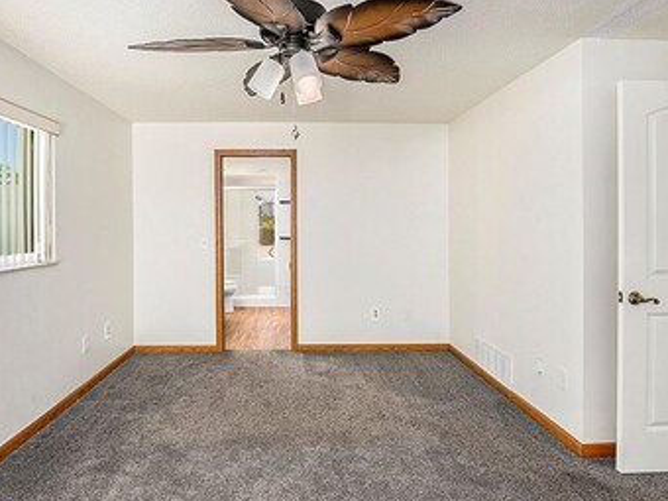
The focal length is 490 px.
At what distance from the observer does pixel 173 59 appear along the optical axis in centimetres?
278

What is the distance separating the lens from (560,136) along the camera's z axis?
115 inches

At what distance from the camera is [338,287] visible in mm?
4856

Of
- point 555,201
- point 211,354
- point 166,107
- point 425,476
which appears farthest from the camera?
point 211,354

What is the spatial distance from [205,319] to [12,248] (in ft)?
7.12

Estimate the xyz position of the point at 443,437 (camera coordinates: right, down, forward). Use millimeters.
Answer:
(626, 1095, 2987)

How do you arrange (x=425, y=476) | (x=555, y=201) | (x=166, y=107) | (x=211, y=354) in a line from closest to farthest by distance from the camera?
(x=425, y=476) → (x=555, y=201) → (x=166, y=107) → (x=211, y=354)

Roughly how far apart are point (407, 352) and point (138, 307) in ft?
8.76

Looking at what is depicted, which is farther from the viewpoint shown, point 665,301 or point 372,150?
point 372,150

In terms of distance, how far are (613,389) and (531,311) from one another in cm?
67

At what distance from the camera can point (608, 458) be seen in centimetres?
280

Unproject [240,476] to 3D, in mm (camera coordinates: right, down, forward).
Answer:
(-480, 1123, 2448)

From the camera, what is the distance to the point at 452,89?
364 centimetres

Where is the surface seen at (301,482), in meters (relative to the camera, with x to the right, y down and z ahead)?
(-0.17, 1.12, 2.41)

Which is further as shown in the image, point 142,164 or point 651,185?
point 142,164

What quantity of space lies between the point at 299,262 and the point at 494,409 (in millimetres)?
2187

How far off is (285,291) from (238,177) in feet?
6.57

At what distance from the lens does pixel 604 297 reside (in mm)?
2810

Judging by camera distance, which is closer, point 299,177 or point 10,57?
point 10,57

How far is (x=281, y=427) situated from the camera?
3046mm

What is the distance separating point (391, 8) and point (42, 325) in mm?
2758

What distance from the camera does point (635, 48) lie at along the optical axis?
2.74m

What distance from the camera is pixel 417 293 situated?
16.1 feet
